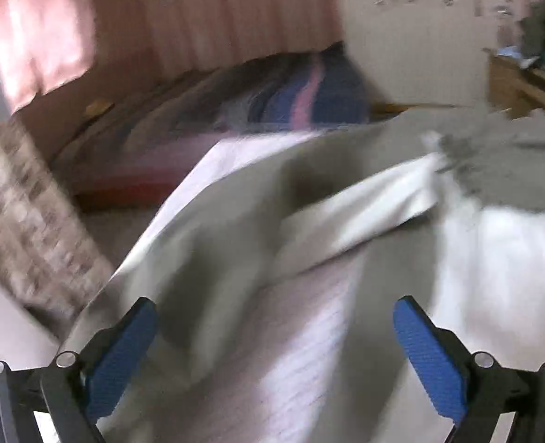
**If I drew a straight line from the point at (175, 271) to the point at (275, 89), how long would it be, in cm?**
152.7

**what's the real distance the point at (366, 264) to the point at (310, 237)
Use cm.**
5.1

**Depth estimate for the point at (217, 242), please. Use cm.**
20.6

**Determine the distance from the point at (271, 362) to the point at (495, 349). Use cm.**
16.5

**In this picture, how far from the camera is the point at (310, 237), in cm?**
22.8

